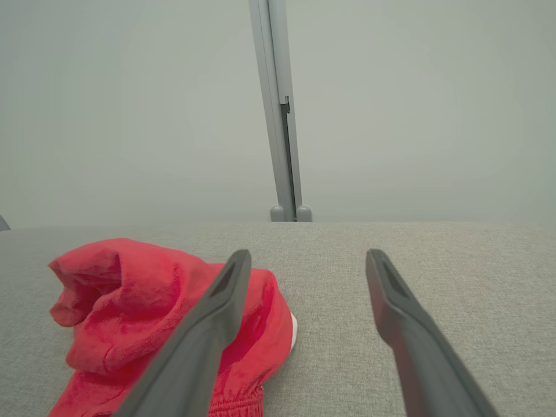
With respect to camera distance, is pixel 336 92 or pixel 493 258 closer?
pixel 493 258

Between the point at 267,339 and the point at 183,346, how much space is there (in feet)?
0.44

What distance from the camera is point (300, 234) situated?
0.39 meters

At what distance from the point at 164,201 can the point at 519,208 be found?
0.92m

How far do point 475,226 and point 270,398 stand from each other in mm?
351

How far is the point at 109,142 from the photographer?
790mm

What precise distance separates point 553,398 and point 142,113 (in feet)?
2.78

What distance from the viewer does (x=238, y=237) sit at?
1.318ft

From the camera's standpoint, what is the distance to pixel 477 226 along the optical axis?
14.70 inches

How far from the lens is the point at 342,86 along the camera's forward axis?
24.01 inches

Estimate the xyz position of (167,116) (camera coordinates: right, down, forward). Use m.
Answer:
(-0.264, -0.219, 0.726)

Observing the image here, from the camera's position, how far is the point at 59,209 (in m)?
0.93

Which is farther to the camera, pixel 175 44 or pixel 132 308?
pixel 175 44

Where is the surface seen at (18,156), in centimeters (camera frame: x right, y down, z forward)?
(-74.5, -14.9, 87.3)

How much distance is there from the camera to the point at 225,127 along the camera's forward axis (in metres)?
0.71

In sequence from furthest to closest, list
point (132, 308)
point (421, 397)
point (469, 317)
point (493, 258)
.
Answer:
point (493, 258) > point (469, 317) > point (132, 308) > point (421, 397)

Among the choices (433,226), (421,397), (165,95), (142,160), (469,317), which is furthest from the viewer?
(142,160)

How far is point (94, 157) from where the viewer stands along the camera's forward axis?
81.9 centimetres

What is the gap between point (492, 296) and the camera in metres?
0.25

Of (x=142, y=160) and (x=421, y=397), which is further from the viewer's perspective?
(x=142, y=160)

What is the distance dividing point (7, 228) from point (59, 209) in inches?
10.28

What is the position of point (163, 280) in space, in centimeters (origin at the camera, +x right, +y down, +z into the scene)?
(-6.3, 4.0, 16.1)

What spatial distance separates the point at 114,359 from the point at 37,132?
0.92m
